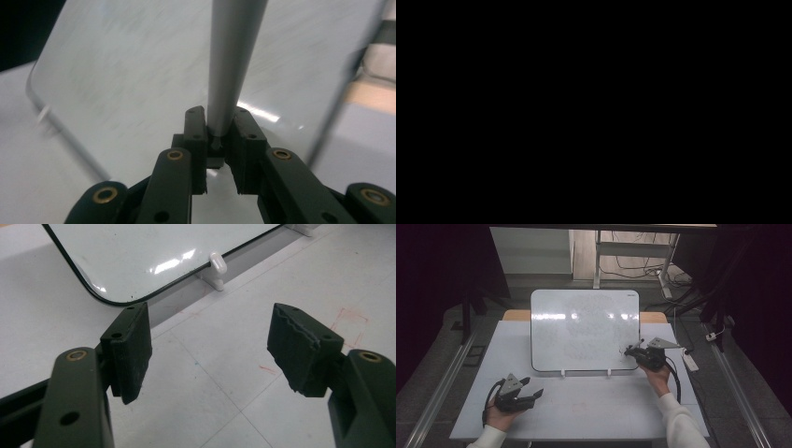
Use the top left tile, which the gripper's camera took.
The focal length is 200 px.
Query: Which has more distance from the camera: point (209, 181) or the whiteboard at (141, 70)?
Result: whiteboard at (141, 70)
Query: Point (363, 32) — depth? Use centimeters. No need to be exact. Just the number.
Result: 10
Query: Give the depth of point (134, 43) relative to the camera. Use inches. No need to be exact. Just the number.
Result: 8
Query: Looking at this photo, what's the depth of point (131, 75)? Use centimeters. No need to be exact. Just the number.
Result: 19
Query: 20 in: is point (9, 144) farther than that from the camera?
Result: no
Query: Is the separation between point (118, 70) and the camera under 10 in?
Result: yes
